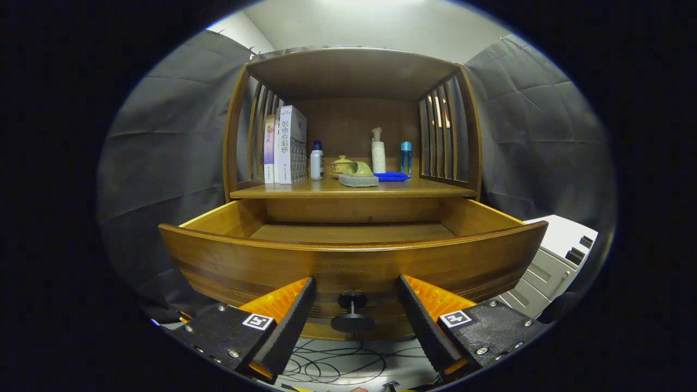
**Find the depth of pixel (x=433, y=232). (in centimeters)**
Pixel (x=433, y=232) sits about 39.9 centimeters away.

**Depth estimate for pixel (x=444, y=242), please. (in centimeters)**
The camera is 14.1 centimeters from pixel (x=444, y=242).

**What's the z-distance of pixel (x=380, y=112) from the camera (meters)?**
The camera is 0.596 meters from pixel (x=380, y=112).

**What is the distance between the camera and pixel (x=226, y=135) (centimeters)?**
Around 27.8 centimeters.

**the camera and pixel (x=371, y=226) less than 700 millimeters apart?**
yes

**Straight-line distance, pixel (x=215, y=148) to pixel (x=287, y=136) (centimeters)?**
Best guess: 68.9 centimeters.

